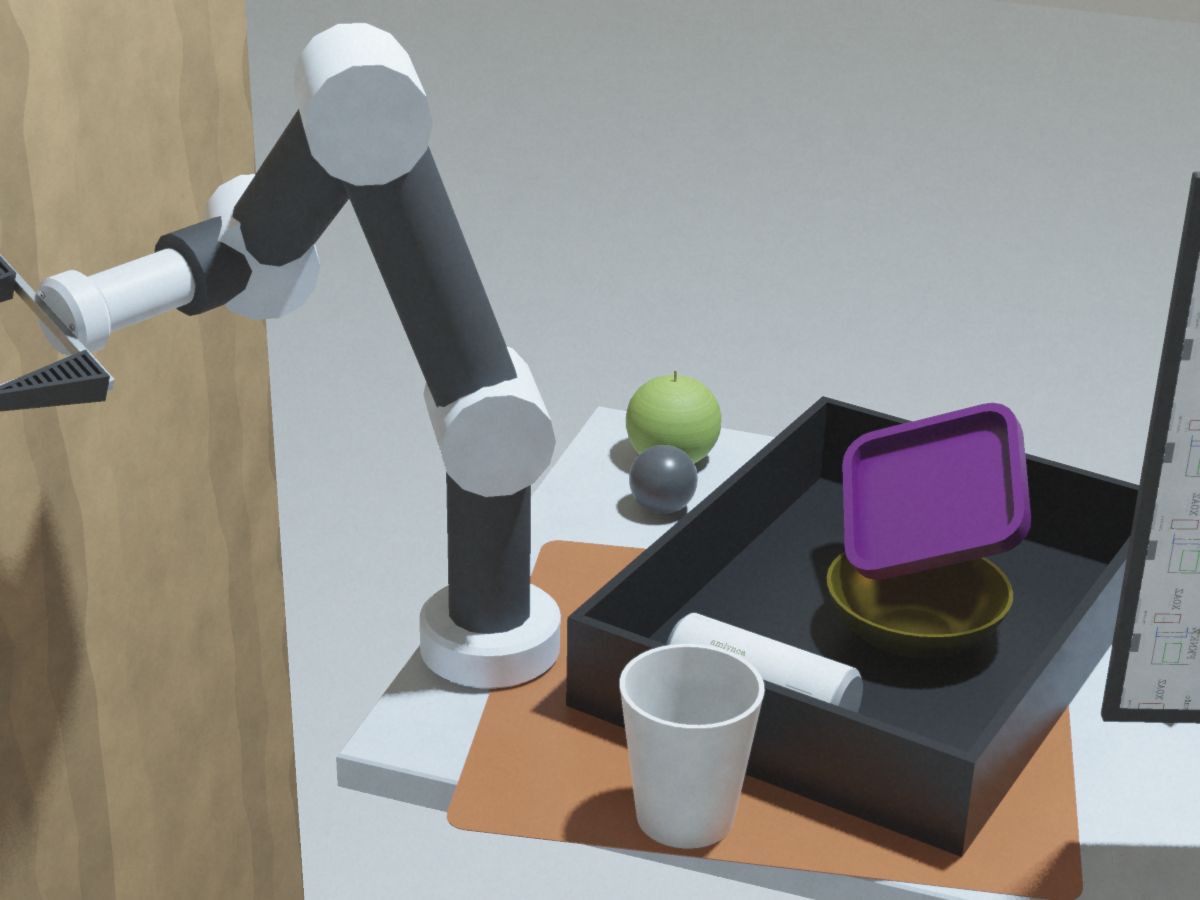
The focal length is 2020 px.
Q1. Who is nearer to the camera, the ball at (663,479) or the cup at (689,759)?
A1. The cup

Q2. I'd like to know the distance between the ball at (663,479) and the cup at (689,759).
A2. 1.4 ft

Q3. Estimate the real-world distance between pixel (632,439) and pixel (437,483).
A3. 5.1 ft

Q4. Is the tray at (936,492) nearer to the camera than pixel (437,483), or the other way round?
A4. The tray at (936,492)

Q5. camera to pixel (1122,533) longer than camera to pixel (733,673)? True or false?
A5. True

